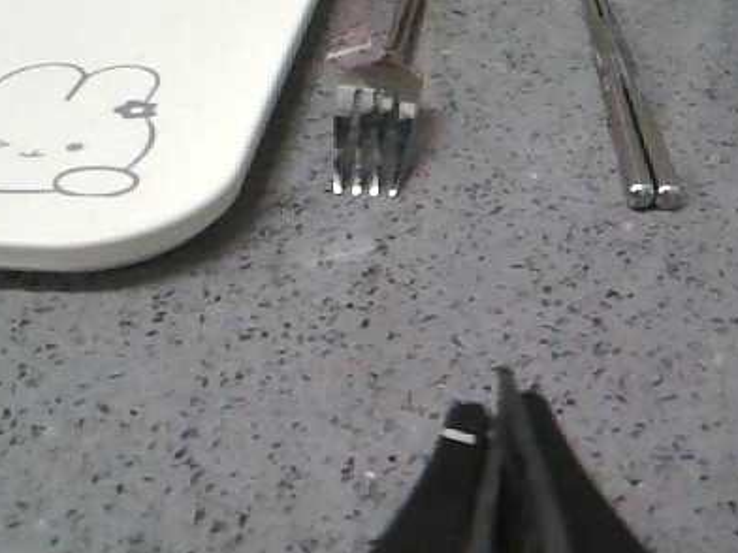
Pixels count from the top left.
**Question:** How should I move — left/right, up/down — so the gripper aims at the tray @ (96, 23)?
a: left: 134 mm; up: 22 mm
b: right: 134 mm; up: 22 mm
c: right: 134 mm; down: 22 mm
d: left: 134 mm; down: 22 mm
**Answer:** a

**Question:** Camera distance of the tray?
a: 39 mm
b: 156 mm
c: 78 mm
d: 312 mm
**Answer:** d

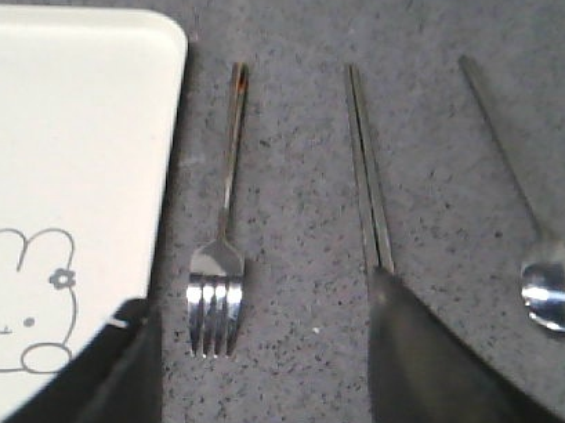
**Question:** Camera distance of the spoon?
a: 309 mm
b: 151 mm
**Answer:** a

